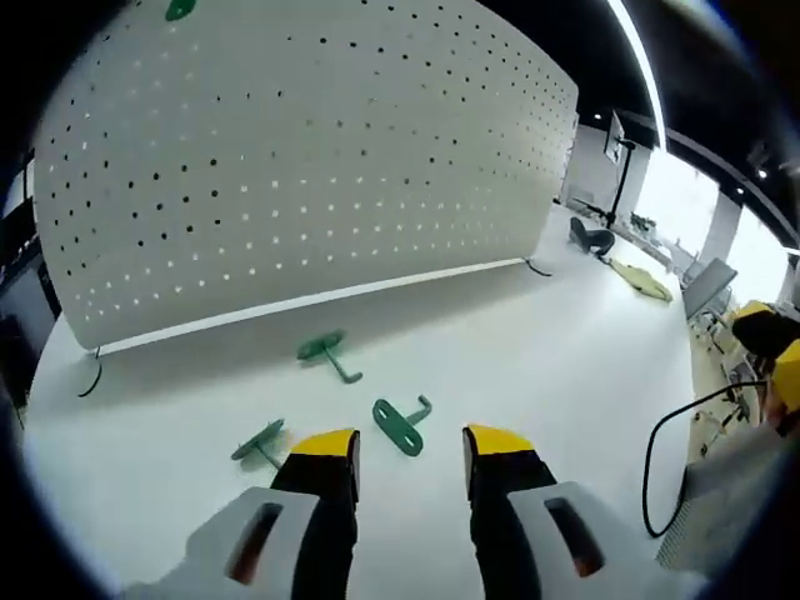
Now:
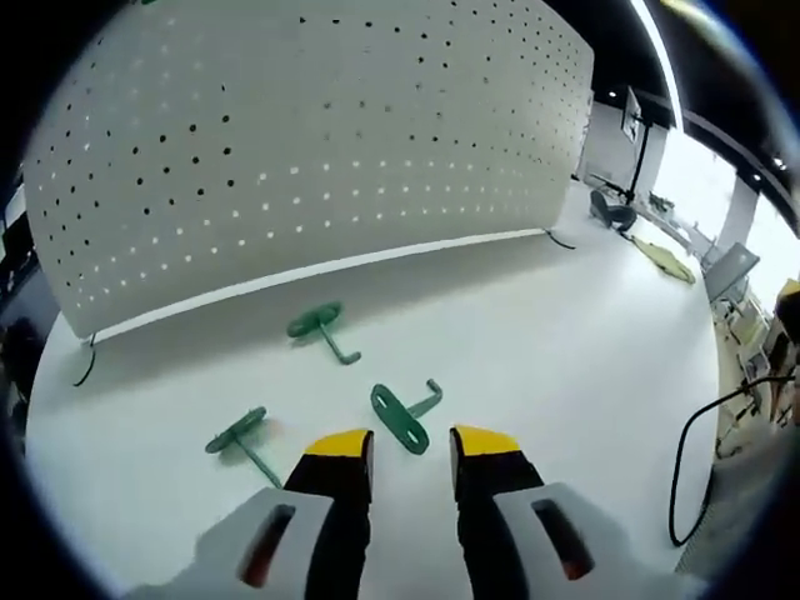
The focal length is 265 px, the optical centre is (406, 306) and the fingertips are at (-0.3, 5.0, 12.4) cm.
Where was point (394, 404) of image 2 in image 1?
[393, 415]
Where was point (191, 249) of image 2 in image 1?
[204, 274]
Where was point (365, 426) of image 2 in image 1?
[353, 428]
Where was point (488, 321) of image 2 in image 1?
[471, 346]
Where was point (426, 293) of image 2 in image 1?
[418, 320]
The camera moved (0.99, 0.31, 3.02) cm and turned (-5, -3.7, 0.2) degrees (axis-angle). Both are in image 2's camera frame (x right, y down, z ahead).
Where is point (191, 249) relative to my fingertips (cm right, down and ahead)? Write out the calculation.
In image 1: (204, 274)
Lens distortion: too large to triangulate
Estimated depth ≈ 16.0 cm
Right of the camera ≈ -17.6 cm
Down from the camera ≈ -4.7 cm
From the fingertips = (right, down, depth) − fingertips = (-17.6, -4.7, 16.0) − (-0.3, 5.0, 12.4) = (-17.3, -9.7, 3.6) cm
Would the fingertips close on that exact spot? no
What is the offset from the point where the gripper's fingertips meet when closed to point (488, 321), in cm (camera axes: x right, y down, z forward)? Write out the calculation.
In image 1: (471, 346)
Lens distortion: small
With the camera's turn undone = (471, 346) rotated by (5, 3.7, -0.2) degrees = (489, 323)
Parallax in y = 323 − 321 = 2 px, too small to triangulate
Estimated depth ≈ 21.4 cm
Right of the camera ≈ 6.8 cm
Down from the camera ≈ 1.3 cm
From the fingertips = (right, down, depth) − fingertips = (6.8, 1.3, 21.4) − (-0.3, 5.0, 12.4) = (7.1, -3.7, 9.0) cm
Would the fingertips close on that exact spot? no
